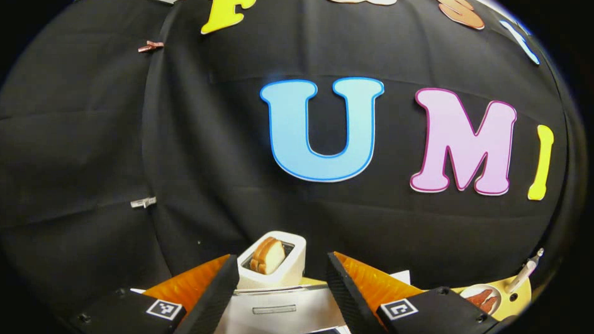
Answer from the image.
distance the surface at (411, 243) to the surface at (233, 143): 61.0 cm.
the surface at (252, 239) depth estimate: 61.5 cm.
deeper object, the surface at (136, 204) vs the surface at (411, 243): The surface at (136, 204).
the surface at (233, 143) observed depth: 56.6 cm.
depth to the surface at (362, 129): 46.1 cm.
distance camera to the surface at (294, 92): 49.0 cm.
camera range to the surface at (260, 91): 51.6 cm.
